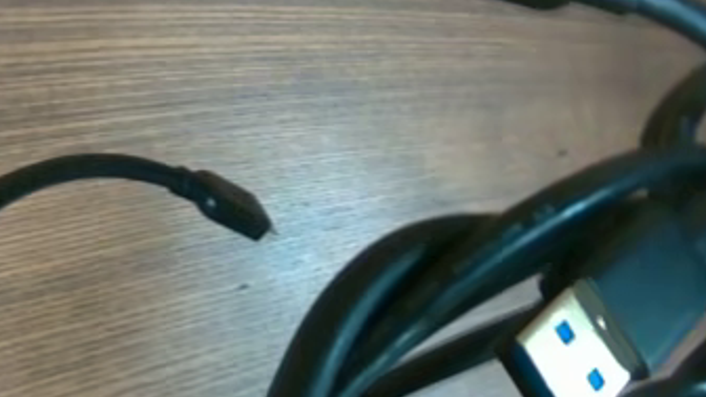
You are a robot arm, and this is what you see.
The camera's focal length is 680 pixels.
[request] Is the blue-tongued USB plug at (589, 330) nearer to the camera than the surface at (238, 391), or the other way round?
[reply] blue-tongued USB plug at (589, 330)
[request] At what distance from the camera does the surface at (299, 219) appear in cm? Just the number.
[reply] 29.9
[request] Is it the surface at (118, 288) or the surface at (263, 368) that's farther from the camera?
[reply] surface at (263, 368)
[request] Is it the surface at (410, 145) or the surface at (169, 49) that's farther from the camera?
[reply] surface at (410, 145)
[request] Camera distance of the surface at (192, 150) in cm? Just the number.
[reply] 26.6
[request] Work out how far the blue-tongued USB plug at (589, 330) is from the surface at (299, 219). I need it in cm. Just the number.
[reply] 19.7
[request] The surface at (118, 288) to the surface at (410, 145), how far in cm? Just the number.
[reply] 16.6
